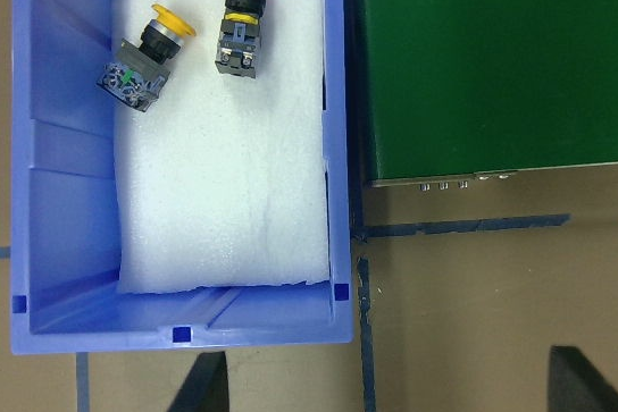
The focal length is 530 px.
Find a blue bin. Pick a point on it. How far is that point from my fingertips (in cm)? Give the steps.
Where the fingertips would meet: at (383, 361), depth ~ 16.0 cm
Blue bin: at (68, 308), depth ~ 34.0 cm
Ahead = object depth - fingertip depth = 34.0 - 16.0 = 18.0 cm
Right of the fingertips ~ -19.1 cm
Down from the fingertips ~ 3.1 cm
Straight-line distance = sqrt(ahead**2 + right**2 + down**2) = sqrt(18.0**2 + (-19.1)**2 + 3.1**2) = 26.4 cm
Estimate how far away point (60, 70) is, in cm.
36.3
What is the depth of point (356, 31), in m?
0.395
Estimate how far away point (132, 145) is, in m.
0.413
